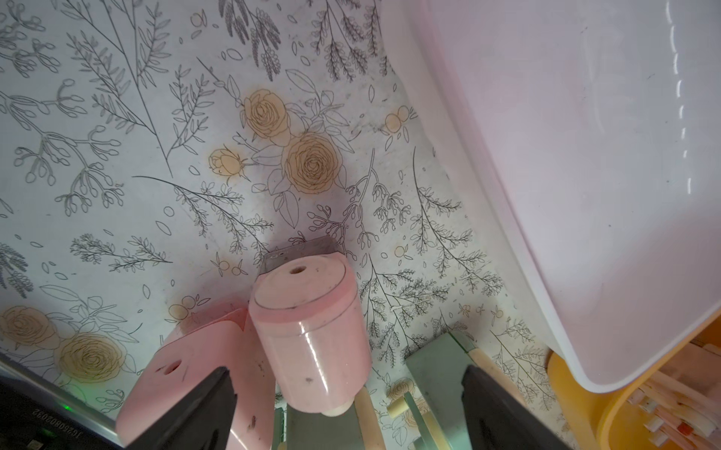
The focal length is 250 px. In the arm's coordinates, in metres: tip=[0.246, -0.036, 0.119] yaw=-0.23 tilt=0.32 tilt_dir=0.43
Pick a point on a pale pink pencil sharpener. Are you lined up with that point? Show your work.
Pale pink pencil sharpener: at (304, 308)
Where the gripper would land: (338, 336)
Offset right in the image ≈ -0.014 m
Offset up in the image ≈ 0.015 m
Image right, in the arm's axes = (cos(yaw), sin(yaw)) = (cos(-0.23), sin(-0.23)) = (0.974, -0.228)
Image up, in the arm's axes = (-sin(yaw), cos(yaw)) = (0.228, 0.974)
Move = offset right · image right + offset up · image up = -0.014 · (0.974, -0.228) + 0.015 · (0.228, 0.974) = (-0.010, 0.018) m
New position = tip + move = (0.246, -0.036) + (-0.010, 0.018) = (0.236, -0.018) m
Length of the move = √((-0.010)² + 0.018²) = 0.021 m
Lined up (within 0.02 m)? 0.021 ≥ 0.02, so no
